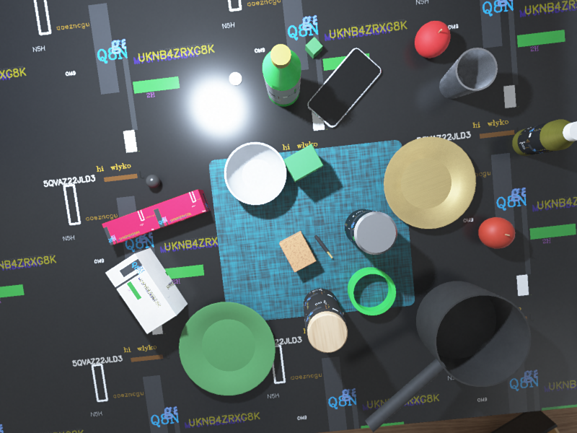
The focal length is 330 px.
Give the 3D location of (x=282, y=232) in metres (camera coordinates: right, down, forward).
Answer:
(-0.012, 0.032, 0.670)

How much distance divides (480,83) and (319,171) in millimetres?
327

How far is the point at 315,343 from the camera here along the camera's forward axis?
0.537 m

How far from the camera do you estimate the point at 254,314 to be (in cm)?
66.3

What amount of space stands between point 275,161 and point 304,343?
1.241 feet

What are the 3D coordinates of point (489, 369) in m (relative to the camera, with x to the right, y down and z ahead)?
(0.381, 0.289, 0.626)

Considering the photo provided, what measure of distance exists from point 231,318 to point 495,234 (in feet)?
1.756

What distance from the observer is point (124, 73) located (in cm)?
65.4

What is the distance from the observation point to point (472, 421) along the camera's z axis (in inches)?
59.84

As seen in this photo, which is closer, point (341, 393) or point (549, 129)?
point (549, 129)

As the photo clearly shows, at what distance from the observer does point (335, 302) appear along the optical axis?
0.611m

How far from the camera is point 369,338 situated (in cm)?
68.4

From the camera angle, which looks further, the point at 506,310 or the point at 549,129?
the point at 506,310

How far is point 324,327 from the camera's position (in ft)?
1.755

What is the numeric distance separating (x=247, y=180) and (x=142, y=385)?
1.595 feet

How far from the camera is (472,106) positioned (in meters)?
0.650

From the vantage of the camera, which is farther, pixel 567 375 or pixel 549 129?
pixel 567 375
